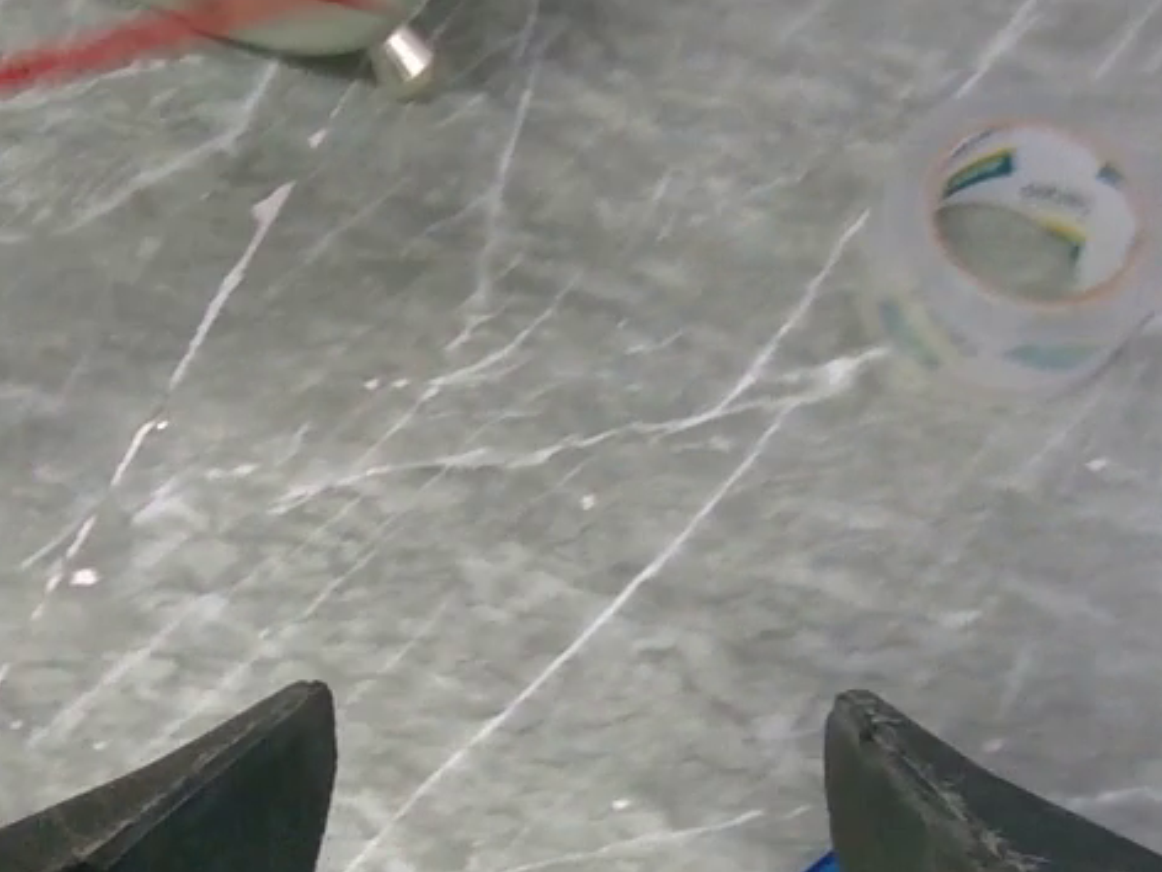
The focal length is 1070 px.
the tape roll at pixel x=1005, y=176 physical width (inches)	4.1
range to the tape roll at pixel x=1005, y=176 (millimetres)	421
